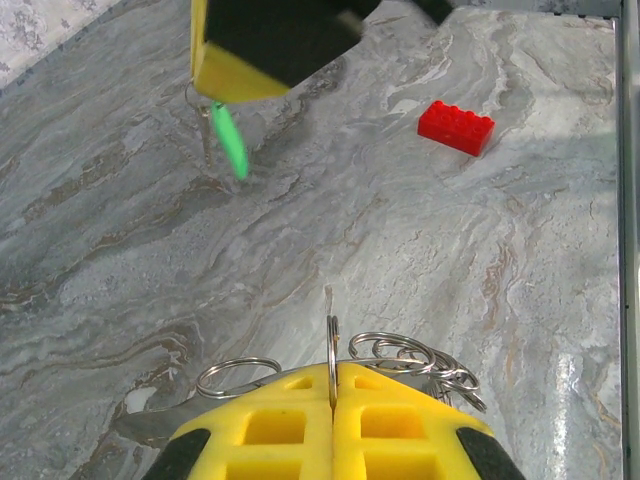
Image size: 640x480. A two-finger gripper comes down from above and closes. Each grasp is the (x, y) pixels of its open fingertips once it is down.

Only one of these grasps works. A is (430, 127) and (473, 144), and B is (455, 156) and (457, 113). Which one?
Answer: B

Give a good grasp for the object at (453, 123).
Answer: [[408, 132], [501, 134]]

